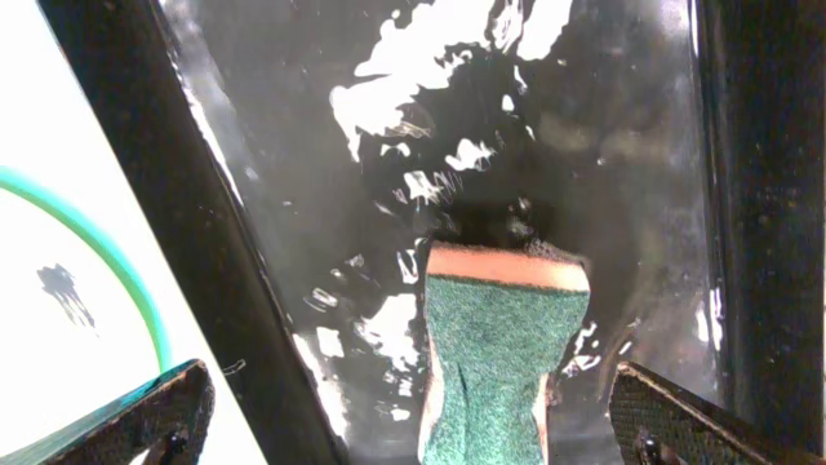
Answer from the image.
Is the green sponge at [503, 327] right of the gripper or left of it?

right

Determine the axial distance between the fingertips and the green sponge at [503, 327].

4.1 centimeters

